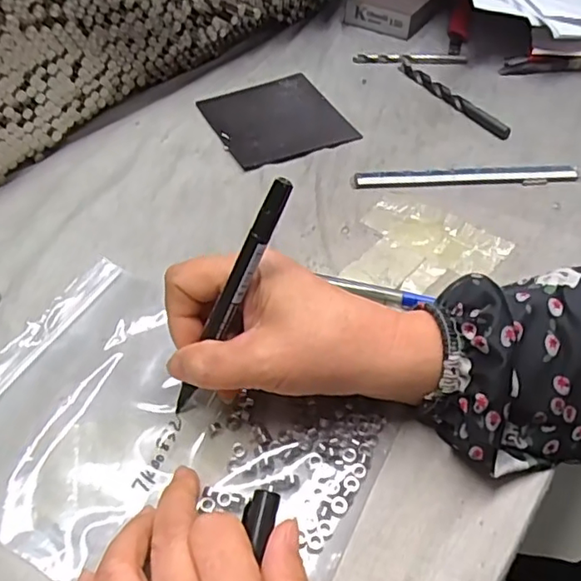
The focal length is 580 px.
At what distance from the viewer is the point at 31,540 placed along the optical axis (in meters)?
0.247

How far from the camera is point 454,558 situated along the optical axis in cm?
24.7

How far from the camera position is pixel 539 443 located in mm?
265

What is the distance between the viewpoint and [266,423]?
11.23 inches

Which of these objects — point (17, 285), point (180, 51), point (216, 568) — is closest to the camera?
point (216, 568)

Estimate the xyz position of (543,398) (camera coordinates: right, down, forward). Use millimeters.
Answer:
(112, 48, 254)

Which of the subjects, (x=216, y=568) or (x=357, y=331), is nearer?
(x=216, y=568)

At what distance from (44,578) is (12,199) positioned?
0.256 metres

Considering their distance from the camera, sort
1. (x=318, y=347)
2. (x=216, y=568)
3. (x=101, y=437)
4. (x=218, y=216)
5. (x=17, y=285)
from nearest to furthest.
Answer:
(x=216, y=568), (x=318, y=347), (x=101, y=437), (x=17, y=285), (x=218, y=216)

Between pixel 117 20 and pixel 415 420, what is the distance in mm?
338

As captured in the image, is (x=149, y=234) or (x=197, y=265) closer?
(x=197, y=265)

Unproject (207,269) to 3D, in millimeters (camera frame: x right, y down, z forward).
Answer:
(-37, -10, 259)

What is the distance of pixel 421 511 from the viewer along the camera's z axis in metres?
0.260

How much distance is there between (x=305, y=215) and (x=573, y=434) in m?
0.204

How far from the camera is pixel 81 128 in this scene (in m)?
0.442

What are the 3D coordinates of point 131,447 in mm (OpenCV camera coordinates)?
(-77, 76, 279)

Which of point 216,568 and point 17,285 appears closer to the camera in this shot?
point 216,568

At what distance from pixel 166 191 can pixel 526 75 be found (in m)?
0.330

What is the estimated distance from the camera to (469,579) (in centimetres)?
24.2

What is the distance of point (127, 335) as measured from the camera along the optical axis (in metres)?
0.323

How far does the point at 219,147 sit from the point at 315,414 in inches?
9.17

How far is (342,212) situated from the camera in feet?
1.269

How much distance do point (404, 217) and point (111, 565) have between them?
27.1cm
